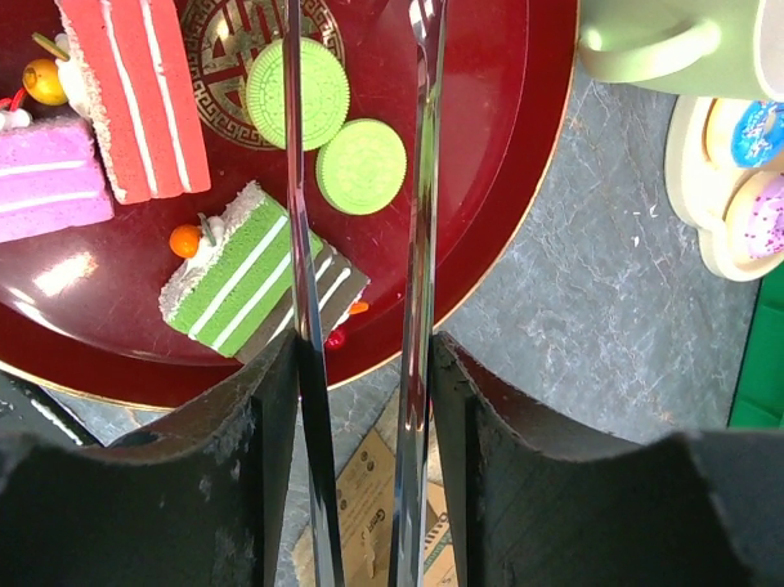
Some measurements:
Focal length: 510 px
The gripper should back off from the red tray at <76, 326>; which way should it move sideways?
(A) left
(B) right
B
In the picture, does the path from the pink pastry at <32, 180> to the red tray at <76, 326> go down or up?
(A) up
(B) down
B
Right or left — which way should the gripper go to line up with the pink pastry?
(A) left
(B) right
A
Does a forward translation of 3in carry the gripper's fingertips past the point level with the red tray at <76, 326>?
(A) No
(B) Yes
B
